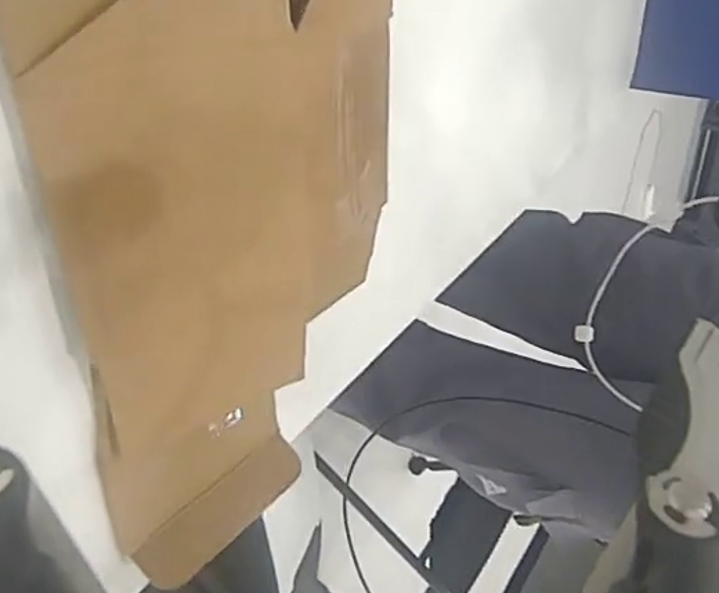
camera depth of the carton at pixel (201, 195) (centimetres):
19.2
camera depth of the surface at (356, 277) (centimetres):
29.4
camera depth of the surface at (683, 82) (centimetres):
59.8
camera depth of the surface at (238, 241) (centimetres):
21.0
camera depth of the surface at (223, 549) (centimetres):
26.9
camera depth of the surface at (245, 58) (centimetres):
18.9
